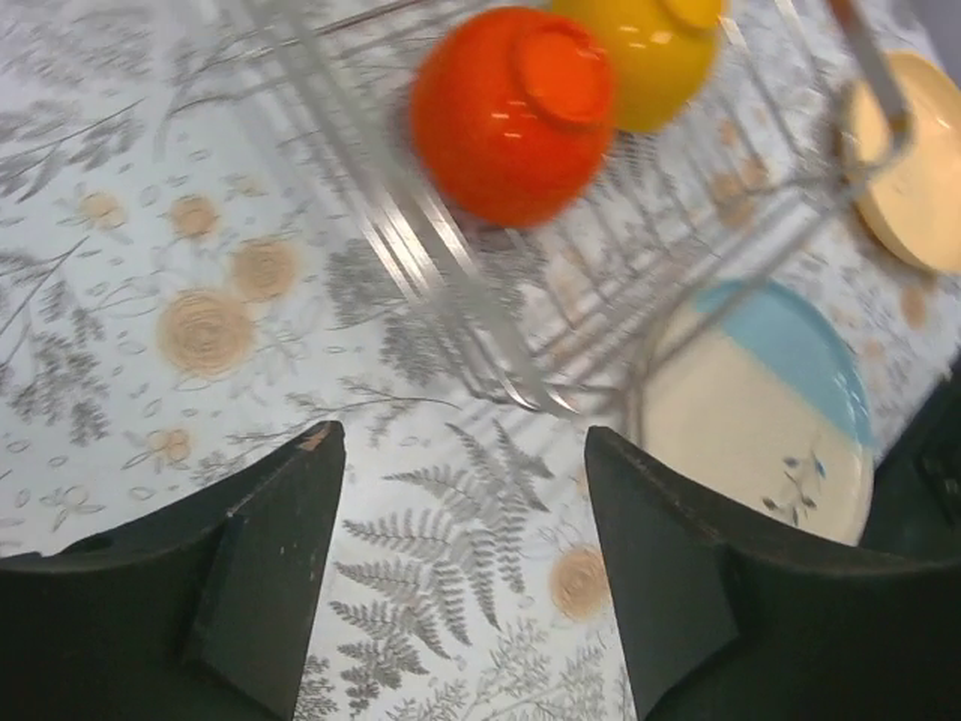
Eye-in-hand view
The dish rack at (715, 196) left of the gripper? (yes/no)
No
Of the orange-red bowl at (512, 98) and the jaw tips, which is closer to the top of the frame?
The orange-red bowl at (512, 98)
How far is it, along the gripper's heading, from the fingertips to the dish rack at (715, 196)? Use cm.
28.3cm
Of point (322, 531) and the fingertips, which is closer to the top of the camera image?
The fingertips
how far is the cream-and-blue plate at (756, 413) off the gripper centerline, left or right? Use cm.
Right by 19.0cm
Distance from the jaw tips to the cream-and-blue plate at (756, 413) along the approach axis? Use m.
0.142m
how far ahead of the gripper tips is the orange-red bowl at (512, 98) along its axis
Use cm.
17.6cm
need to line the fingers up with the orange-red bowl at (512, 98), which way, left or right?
Right
